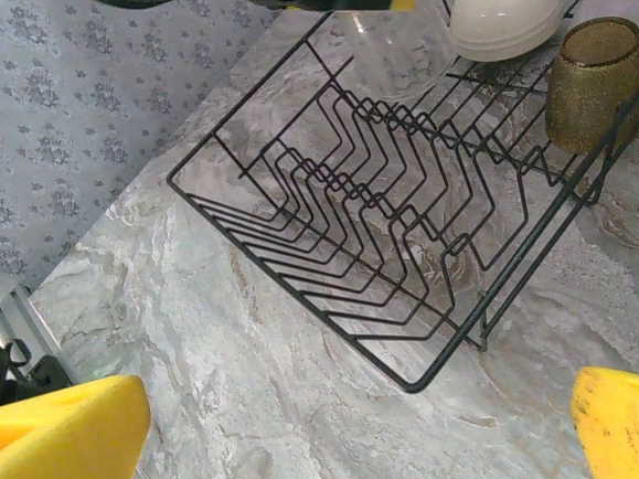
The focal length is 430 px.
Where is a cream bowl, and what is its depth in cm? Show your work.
Location: (506, 12)
Endpoints: (451, 12), (562, 12)
Size in the image = 562 - 451 = 111 px
True size ≈ 10.7 cm
Distance = focal length × true size / size in the image = 430 × 10.7 / 111 = 41.5 cm
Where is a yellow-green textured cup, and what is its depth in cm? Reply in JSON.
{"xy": [599, 68], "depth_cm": 28.4}
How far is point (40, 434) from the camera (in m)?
0.066
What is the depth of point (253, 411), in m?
0.372
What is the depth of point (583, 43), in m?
0.299
